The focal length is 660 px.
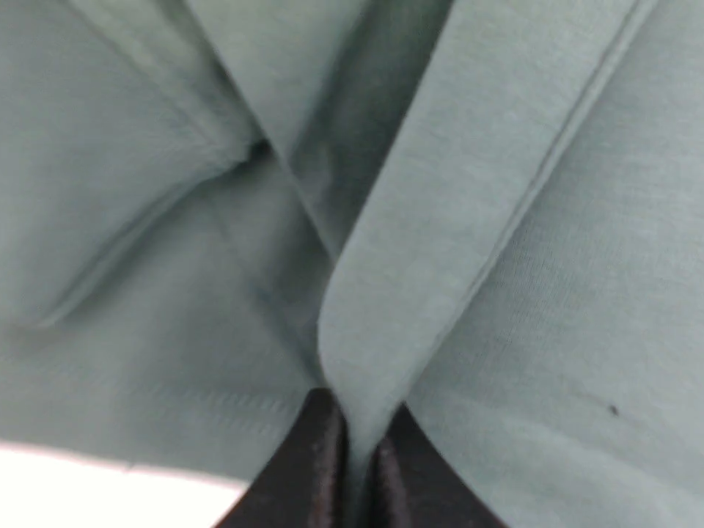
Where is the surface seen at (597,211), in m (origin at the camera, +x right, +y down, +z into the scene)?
(0.045, -0.010, 0.124)

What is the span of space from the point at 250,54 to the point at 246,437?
0.247 ft

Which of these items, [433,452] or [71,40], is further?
[71,40]

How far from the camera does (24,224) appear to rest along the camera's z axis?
12.3 centimetres

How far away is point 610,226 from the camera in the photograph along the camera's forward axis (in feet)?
0.409

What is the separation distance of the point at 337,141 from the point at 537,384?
0.203 feet

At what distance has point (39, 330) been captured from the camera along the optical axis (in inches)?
5.16

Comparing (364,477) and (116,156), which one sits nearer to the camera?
(364,477)

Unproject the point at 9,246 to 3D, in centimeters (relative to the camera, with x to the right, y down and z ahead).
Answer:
(-6.4, -0.3, 12.4)

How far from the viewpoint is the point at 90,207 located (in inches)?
4.84

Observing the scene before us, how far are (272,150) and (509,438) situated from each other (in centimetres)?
7.4

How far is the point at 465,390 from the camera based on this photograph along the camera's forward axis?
13.3 cm

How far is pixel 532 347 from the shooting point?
130 millimetres

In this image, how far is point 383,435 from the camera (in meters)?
0.096

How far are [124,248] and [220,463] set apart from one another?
1.92 inches

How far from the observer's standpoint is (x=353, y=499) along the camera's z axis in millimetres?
102

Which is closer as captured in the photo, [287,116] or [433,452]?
[433,452]

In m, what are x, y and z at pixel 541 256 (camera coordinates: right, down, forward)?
(0.036, -0.001, 0.126)

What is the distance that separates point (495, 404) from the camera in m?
0.133

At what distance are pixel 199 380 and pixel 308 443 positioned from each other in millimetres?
47
